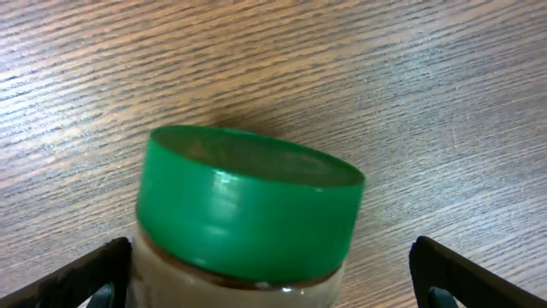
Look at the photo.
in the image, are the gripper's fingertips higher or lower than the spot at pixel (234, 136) lower
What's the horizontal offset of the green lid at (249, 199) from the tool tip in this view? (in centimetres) left: 0.5 cm
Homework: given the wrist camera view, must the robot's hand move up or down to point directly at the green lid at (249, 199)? up
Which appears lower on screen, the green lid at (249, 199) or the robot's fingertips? the robot's fingertips
